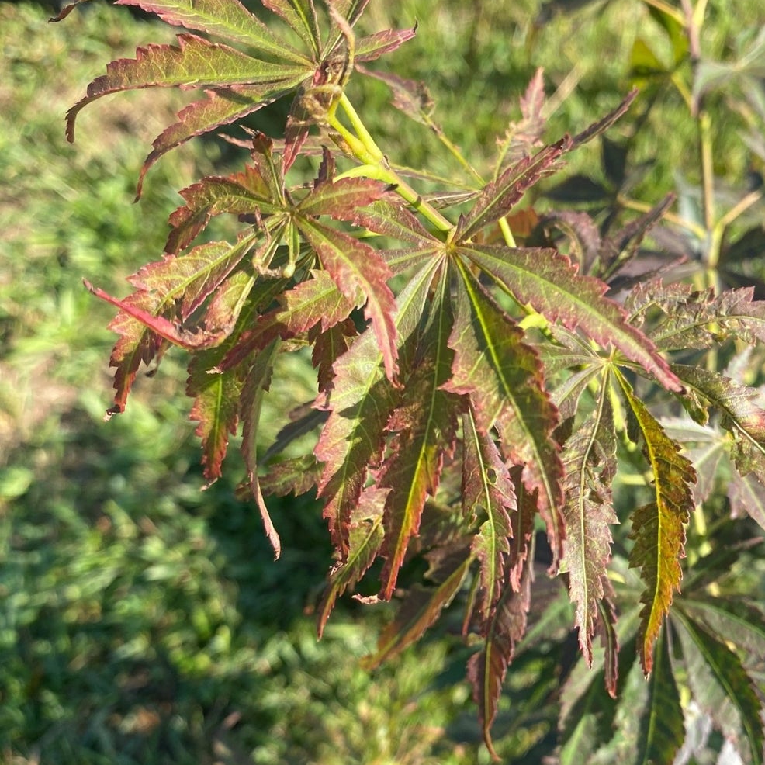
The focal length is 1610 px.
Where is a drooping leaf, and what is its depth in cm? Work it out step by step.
Position in the image: (417, 436)
Edges: (385, 597), (447, 271)
Apparent size = √((447 − 385)² + (597 − 271)²) = 332 px
Physical size ≈ 8.8 cm
Distance from the camera = focal length × physical size / apparent size = 1610 × 8.8 / 332 = 42.7 cm
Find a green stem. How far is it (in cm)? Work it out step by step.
Position in the image: (384, 170)
Edges: (329, 112), (448, 234)
Apparent size = √((448 − 329)² + (234 − 112)²) = 170 px
Physical size ≈ 4.7 cm
Distance from the camera = focal length × physical size / apparent size = 1610 × 4.7 / 170 = 44.5 cm
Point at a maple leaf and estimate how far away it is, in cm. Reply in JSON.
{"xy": [236, 32], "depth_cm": 44.0}
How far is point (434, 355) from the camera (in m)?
0.431
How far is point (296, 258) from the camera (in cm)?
42.7
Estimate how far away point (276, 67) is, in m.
0.443
